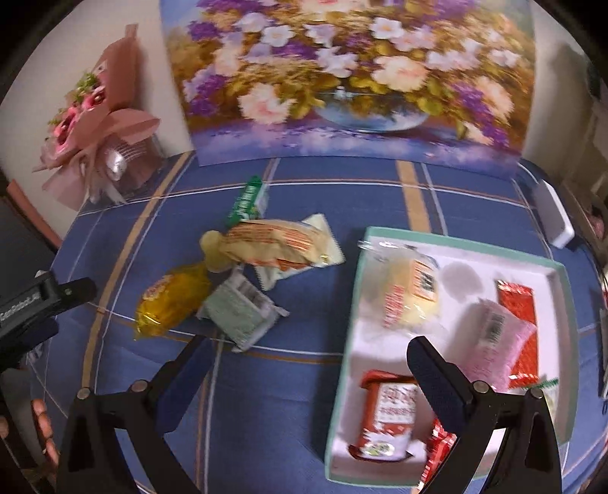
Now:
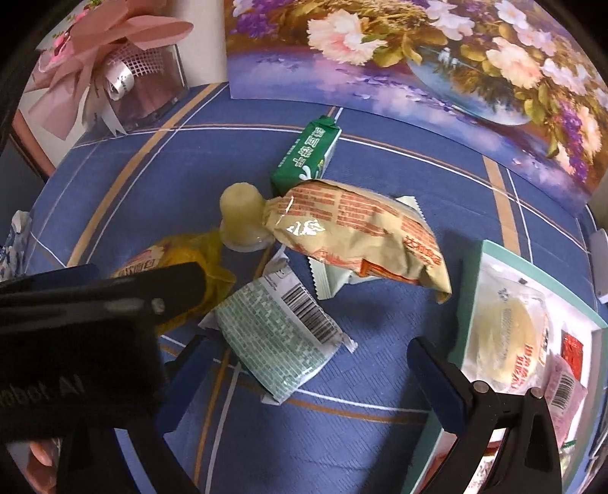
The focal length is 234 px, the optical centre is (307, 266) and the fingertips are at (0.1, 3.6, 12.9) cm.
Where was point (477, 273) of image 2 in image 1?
[364, 250]
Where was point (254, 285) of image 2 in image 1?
[221, 285]
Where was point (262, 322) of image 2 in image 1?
[227, 303]
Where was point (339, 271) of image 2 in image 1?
[269, 269]
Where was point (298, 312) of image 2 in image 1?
[246, 294]
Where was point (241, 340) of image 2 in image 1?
[218, 315]
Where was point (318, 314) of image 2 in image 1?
[256, 294]
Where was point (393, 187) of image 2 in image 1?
[311, 210]
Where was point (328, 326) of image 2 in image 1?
[262, 299]
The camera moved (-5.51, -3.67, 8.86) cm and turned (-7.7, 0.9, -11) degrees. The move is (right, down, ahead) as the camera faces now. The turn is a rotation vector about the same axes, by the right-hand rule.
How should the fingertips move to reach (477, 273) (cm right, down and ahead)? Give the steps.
Match in image 1: (364, 250)
Lens distortion: too large to triangulate
Estimated depth ≈ 11.9 cm
Right of the camera ≈ 10.7 cm
Down from the camera ≈ 0.4 cm
Offset = (right, down, depth) - fingertips = (10.7, 0.4, 11.9) - (0.1, 3.6, 12.9) = (10.6, -3.2, -1.0) cm
If I closed now, would that point be between the fingertips? no
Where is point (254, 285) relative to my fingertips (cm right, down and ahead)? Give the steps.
Match in image 1: (221, 285)
Lens distortion: small
Corrected for the turn = (221, 285) rotated by (7.7, -0.9, 11) degrees = (218, 236)
Shift in y = 236 - 285 = -49 px
Pixels from centre = 236 - 266 = -30 px
Depth = (focal length * move down - pixels from centre * move ahead) / shift = (234 * (-3.67) - (-30) * 8.86) / (-49) = (-858.78 - (-265.8)) / (-49) = -592.98 / (-49) = 12.1 cm
Right of the camera = (x - centre x) * depth / focal length = (254 - 307) * 12.1 / 234 = -2.7 cm
Down from the camera = (y - centre y) * depth / focal length = (285 - 266) * 12.1 / 234 = 1.0 cm
Offset = (right, down, depth) - fingertips = (-2.7, 1.0, 12.1) - (0.1, 3.6, 12.9) = (-2.8, -2.6, -0.8) cm
If I closed now, would that point be between the fingertips? no
